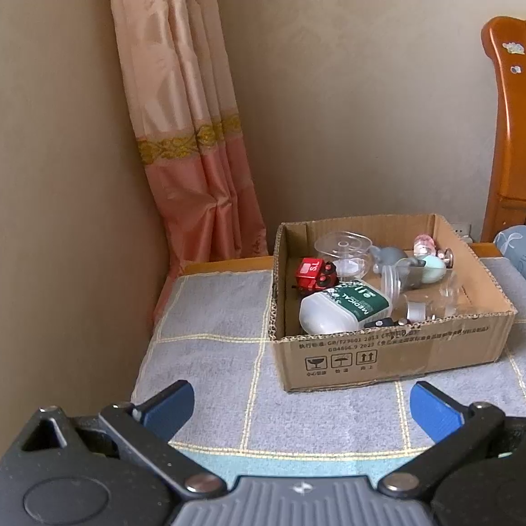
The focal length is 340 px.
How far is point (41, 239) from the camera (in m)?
0.368
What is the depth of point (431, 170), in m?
0.852
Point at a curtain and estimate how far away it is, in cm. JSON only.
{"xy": [198, 150], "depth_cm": 59.7}
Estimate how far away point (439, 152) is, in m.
0.816
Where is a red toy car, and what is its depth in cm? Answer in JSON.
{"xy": [315, 274], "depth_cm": 40.4}
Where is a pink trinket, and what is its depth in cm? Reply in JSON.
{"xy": [424, 242], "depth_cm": 44.6}
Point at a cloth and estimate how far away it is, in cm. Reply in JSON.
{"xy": [216, 353], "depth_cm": 37.3}
